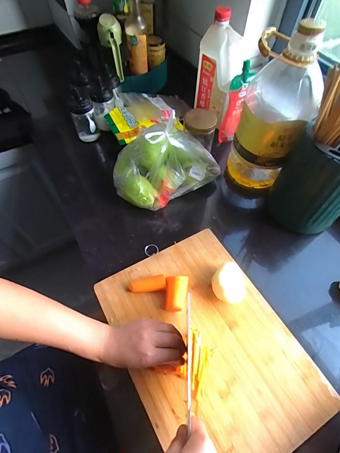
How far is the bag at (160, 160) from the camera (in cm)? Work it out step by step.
Opposite edges: (121, 197), (198, 140)
True span ~ 21.4 cm
Span in pixels = sqrt((198 - 121)**2 + (197 - 140)**2) = 96 px
Focal length ~ 250 px
Depth = focal length * true span / span in pixels = 250 * 21.4 / 96 = 55.7 cm
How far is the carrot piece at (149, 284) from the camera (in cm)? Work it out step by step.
Opposite edges: (128, 289), (165, 281)
True span ~ 7.1 cm
Span in pixels = sqrt((165 - 128)**2 + (289 - 281)**2) = 38 px
Depth = focal length * true span / span in pixels = 250 * 7.1 / 38 = 46.7 cm
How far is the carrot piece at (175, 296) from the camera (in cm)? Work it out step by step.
Opposite edges: (177, 275), (176, 311)
True span ~ 6.5 cm
Span in pixels = sqrt((177 - 176)**2 + (311 - 275)**2) = 36 px
Depth = focal length * true span / span in pixels = 250 * 6.5 / 36 = 45.1 cm
